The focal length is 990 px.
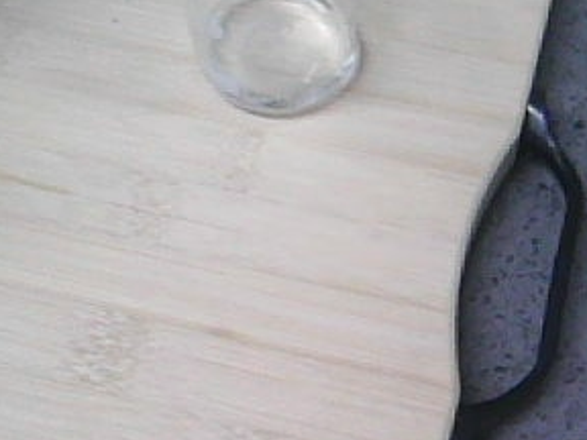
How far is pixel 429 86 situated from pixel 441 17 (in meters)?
0.025

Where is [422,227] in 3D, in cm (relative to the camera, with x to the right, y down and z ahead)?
(3.3, 0.2, 25.1)

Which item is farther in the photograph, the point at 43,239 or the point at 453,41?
the point at 453,41

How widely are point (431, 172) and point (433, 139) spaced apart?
10 millimetres

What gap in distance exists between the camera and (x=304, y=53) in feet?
0.837

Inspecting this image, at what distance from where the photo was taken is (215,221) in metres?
0.257

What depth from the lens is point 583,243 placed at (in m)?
0.266

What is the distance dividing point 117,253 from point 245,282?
0.109 ft

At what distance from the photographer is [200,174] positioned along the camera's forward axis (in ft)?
0.869

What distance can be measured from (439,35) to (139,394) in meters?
0.130

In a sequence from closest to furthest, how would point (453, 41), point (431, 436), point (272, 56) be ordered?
1. point (431, 436)
2. point (272, 56)
3. point (453, 41)

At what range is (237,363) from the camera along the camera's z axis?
23.6 centimetres

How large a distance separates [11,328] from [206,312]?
0.151ft

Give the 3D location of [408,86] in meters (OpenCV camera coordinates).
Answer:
(0.032, -0.037, 0.275)

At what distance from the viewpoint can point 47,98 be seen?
28.1 cm

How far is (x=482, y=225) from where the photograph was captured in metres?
0.270

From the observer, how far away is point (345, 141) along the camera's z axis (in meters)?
0.267

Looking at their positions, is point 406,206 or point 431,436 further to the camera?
point 406,206

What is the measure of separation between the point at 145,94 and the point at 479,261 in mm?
102

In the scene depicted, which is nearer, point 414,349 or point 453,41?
point 414,349

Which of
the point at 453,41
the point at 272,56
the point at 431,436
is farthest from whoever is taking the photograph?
the point at 453,41

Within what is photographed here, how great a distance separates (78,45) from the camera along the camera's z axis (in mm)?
291

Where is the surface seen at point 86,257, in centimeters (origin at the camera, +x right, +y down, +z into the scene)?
(-5.1, 1.0, 25.4)
